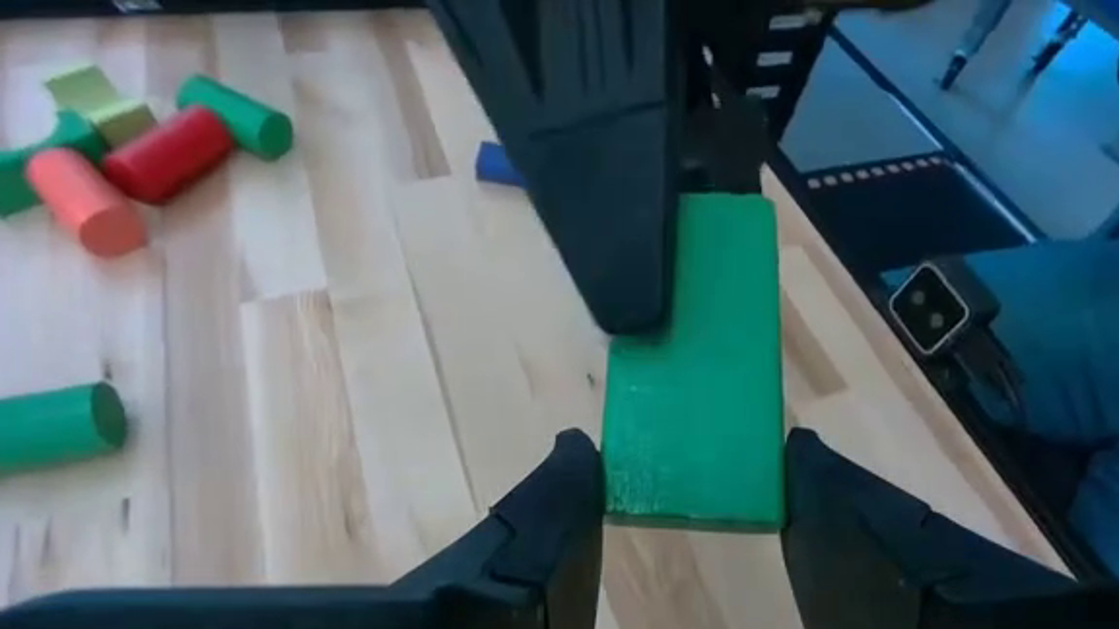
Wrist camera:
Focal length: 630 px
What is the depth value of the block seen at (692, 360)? 10.5 cm
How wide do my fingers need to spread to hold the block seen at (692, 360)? 2.8 cm
